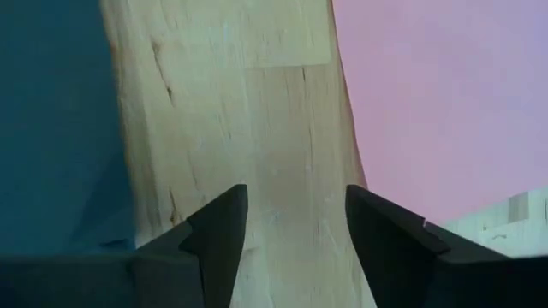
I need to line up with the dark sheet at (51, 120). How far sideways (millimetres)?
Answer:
left 90 millimetres
